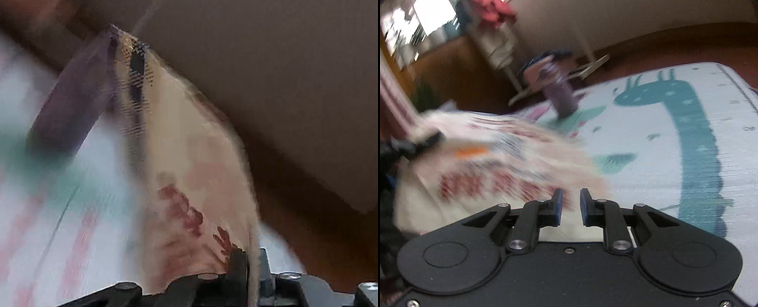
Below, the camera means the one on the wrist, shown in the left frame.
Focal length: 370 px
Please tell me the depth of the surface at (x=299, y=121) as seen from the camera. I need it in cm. It's about 156 cm away.
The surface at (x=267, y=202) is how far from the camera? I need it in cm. It's 119 cm away.
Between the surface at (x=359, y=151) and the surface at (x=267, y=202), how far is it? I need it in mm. I get 687 mm.
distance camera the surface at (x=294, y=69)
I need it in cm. It's roughly 149 cm from the lens.
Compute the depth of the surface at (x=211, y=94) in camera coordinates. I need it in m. Its depth is about 1.52 m.
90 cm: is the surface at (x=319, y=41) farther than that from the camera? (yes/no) Yes
